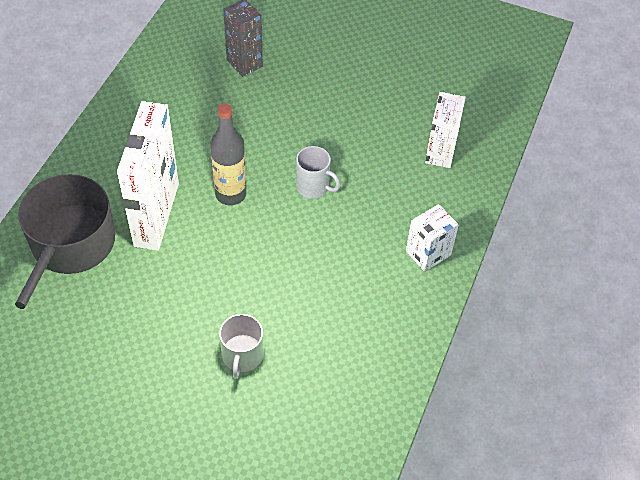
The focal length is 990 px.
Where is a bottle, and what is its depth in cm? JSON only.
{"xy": [228, 160], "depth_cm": 223.0}
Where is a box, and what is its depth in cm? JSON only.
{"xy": [445, 129], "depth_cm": 234.4}
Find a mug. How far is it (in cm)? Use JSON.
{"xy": [317, 180], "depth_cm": 233.2}
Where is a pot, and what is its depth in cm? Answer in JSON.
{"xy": [65, 223], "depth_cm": 232.1}
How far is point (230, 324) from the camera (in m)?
2.111
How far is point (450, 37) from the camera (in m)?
2.713
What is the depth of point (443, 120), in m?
2.324
